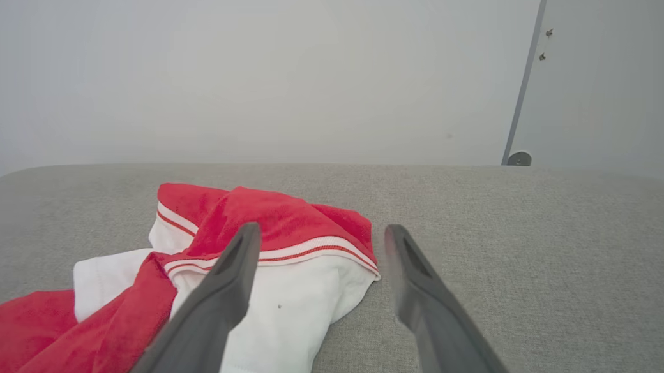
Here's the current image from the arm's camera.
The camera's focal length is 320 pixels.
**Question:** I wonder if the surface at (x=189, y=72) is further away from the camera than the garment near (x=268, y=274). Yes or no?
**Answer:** Yes

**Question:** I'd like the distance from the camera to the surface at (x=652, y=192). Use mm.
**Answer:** It's roughly 336 mm from the lens.

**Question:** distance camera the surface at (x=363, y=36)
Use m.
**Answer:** Maybe 0.51 m.

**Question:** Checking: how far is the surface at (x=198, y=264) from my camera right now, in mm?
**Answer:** Estimated at 213 mm.

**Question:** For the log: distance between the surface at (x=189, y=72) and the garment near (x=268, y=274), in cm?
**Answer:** Roughly 51 cm in a straight line.

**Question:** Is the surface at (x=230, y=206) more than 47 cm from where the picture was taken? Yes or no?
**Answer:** No

